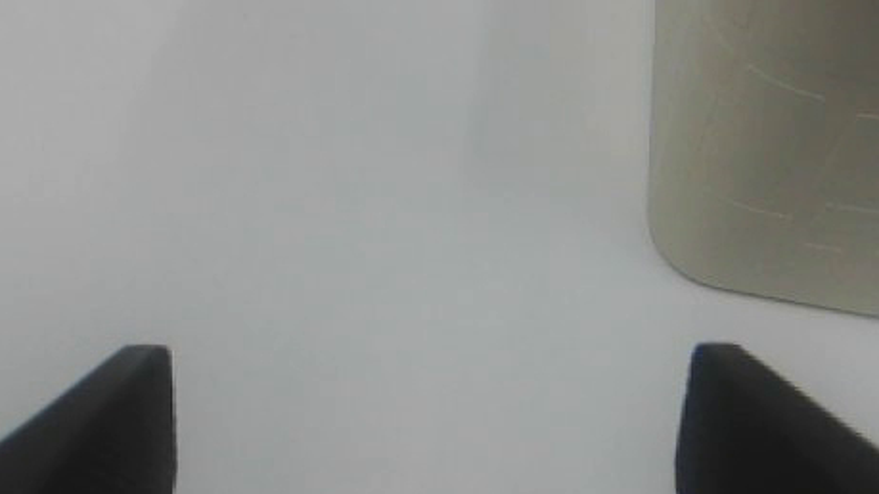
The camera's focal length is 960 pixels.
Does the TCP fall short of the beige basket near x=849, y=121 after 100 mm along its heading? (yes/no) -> Yes.
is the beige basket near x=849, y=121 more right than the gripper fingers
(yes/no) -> Yes.
